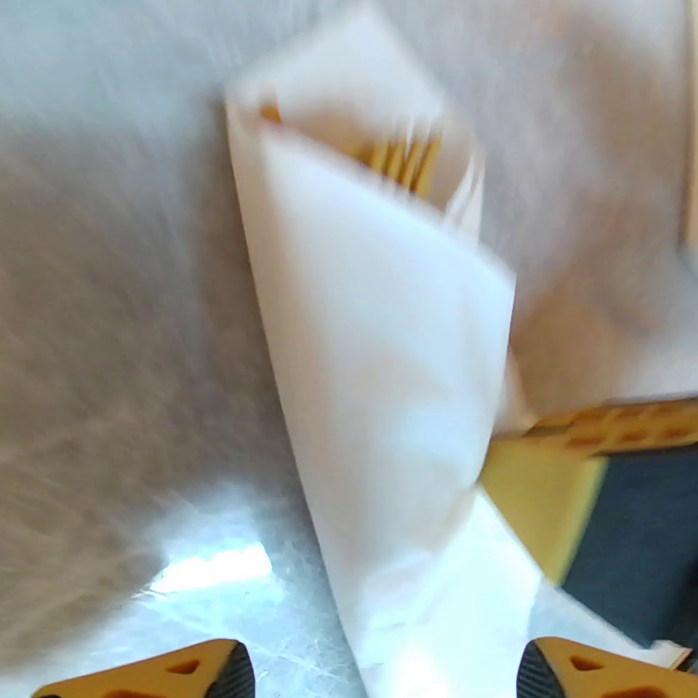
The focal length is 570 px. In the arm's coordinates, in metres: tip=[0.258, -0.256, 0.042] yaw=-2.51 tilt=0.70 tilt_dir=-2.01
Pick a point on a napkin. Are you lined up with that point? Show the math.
Napkin: at (384, 350)
Where the gripper would land if lowered straight down: (248, 563)
Gap right in the picture: about 0.028 m
Gap up in the picture: about 0.047 m
Picture right, in the arm's axes = (cos(yaw), sin(yaw)) = (cos(-2.51), sin(-2.51)) = (-0.807, -0.590)
Picture up, in the arm's axes = (-sin(yaw), cos(yaw)) = (0.590, -0.807)
Move = gap right * picture right + gap up * picture up = 0.028 * (-0.807, -0.590) + 0.047 * (0.590, -0.807) = (0.005, -0.054) m
Goal = tip + move = (0.258, -0.256) + (0.005, -0.054) = (0.263, -0.310) m
Distance to move = sqrt(0.005^2 + (-0.054)^2) = 0.054 m
Lined up (within 0.02 m)? 0.054 >= 0.02, so no
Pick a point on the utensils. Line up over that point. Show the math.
Utensils: at (399, 158)
Where the gripper would land if lowered straight down: (248, 563)
Gap right in the picture: about 0.038 m
Gap up in the picture: about 0.091 m
Picture right, in the arm's axes = (cos(yaw), sin(yaw)) = (cos(-2.51), sin(-2.51)) = (-0.807, -0.590)
Picture up, in the arm's axes = (-sin(yaw), cos(yaw)) = (0.590, -0.807)
Move = gap right * picture right + gap up * picture up = 0.038 * (-0.807, -0.590) + 0.091 * (0.590, -0.807) = (0.023, -0.096) m
Goal = tip + move = (0.258, -0.256) + (0.023, -0.096) = (0.281, -0.352) m
Distance to move = sqrt(0.023^2 + (-0.096)^2) = 0.099 m
Lined up before the move (within 0.02 m)? 0.099 >= 0.02, so no
